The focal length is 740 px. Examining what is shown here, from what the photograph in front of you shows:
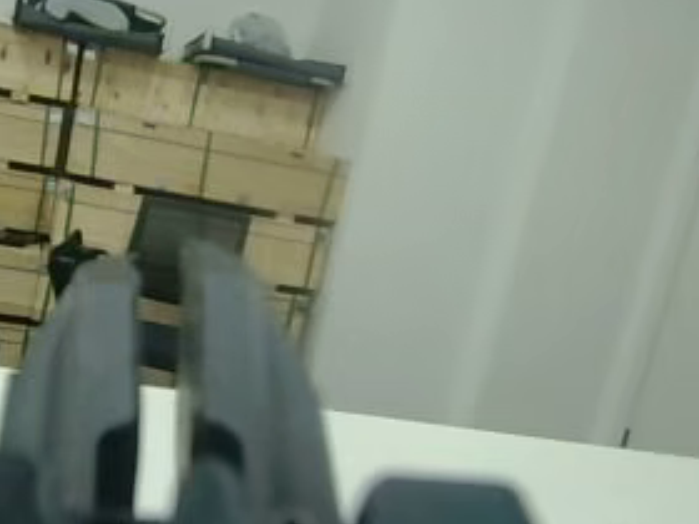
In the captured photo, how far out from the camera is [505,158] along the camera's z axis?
9.201 feet

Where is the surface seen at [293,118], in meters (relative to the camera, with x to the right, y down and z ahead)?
(-0.209, -0.529, 2.808)

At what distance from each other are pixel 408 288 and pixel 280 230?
1.633ft

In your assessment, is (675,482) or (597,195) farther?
(597,195)

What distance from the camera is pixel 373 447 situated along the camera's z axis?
61.9 centimetres

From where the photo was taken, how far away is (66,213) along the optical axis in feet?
8.302

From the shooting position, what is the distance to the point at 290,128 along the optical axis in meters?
2.805

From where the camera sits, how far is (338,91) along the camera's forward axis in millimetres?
2883

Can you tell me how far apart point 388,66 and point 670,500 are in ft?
7.113

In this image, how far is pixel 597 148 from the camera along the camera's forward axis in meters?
2.863

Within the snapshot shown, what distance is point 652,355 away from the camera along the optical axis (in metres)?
2.731

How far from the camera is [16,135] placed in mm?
2470

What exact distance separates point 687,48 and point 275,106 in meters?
1.376

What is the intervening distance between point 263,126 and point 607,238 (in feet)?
4.153

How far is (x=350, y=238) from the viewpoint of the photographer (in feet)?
8.863

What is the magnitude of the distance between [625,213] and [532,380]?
0.655 meters

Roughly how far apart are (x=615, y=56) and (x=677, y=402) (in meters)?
1.168

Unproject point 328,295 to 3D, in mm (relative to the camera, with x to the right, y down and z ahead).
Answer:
(-74, 120, 2689)

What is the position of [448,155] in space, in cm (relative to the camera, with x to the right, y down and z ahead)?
(32.3, -36.1, 275.8)
